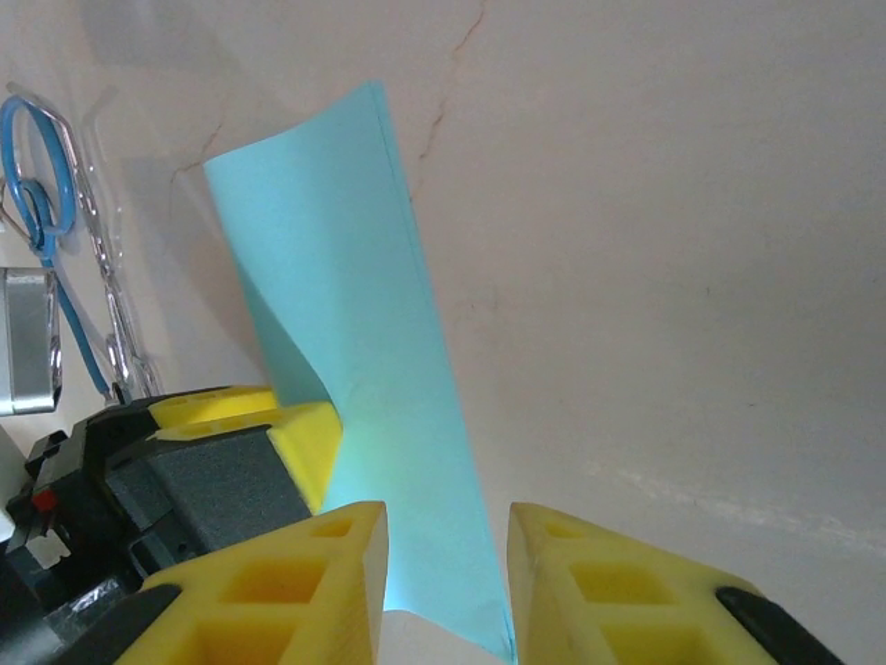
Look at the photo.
**Question:** Can you tell me the distance from the gripper's fingers to the sheet seen at (362, 348)? Tell me briefly.
**Answer:** The sheet seen at (362, 348) sits 11.2 cm from the gripper's fingertips.

